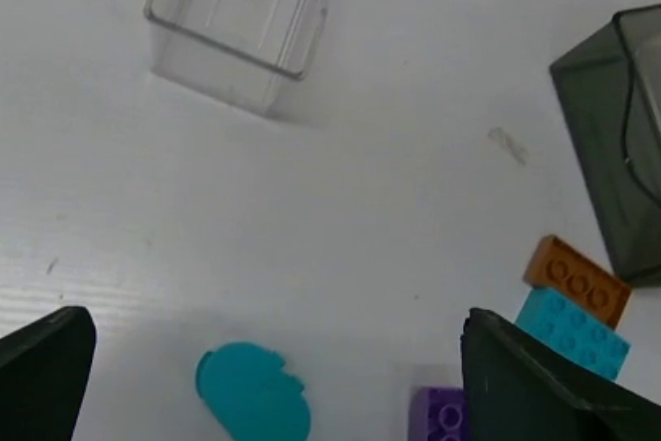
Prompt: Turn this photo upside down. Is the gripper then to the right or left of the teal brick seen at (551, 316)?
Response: Right.

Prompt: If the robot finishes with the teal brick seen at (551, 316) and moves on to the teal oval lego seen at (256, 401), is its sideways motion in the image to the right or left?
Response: Left.

